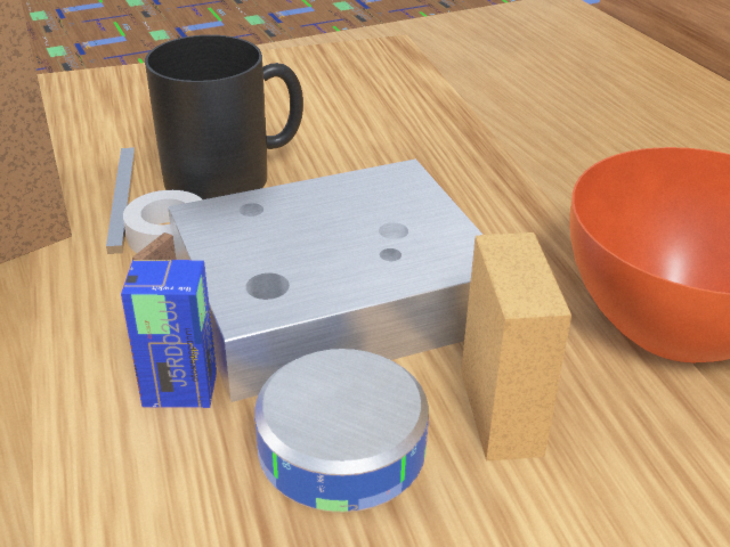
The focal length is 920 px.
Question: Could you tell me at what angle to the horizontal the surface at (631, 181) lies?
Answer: Approximately 79 degrees.

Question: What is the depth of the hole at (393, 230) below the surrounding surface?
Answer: Approximately 0.5 centimetres.

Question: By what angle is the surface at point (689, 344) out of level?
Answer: Approximately 62 degrees.

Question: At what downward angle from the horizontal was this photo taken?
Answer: Approximately 37 degrees.

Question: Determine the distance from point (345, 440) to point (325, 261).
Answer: Approximately 13.0 centimetres.

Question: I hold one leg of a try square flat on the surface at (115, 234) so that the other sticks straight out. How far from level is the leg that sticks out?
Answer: Approximately 90 degrees.

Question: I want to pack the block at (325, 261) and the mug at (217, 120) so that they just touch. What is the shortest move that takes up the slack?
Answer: Approximately 5.6 centimetres.

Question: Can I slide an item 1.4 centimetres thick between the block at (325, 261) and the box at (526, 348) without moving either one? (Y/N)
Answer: Y.

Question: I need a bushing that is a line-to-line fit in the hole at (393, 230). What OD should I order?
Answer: Approximately 1.8 centimetres.

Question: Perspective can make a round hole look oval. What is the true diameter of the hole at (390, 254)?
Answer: Approximately 1.3 centimetres.

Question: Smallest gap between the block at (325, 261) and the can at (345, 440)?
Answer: Approximately 1.1 centimetres.

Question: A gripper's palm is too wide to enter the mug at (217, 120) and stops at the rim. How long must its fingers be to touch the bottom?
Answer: Approximately 9.0 centimetres.

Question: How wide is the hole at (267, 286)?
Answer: Approximately 2.4 centimetres.

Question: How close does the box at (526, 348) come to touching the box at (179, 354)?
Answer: Approximately 13.7 centimetres.

